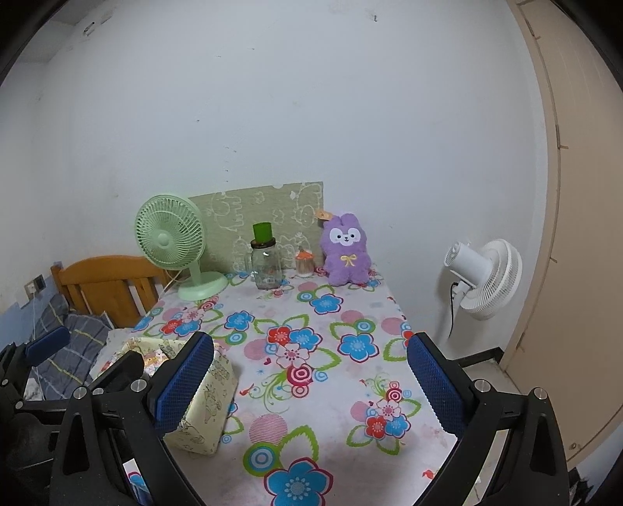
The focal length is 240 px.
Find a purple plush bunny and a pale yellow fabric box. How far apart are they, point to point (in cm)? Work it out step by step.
Purple plush bunny: at (345, 249), depth ≈ 67.5 cm
Pale yellow fabric box: at (210, 401), depth ≈ 26.7 cm
Difference across the image ≈ 32.9 cm
Depth difference = 67.5 − 26.7 = 40.8 cm
Total distance = √(difference across the image² + depth difference²) = √(32.9² + 40.8²) = 52.4 cm
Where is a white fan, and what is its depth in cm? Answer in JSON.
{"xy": [485, 278], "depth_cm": 62.5}
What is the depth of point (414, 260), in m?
0.823
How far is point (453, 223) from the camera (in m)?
0.766
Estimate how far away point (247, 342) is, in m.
0.483
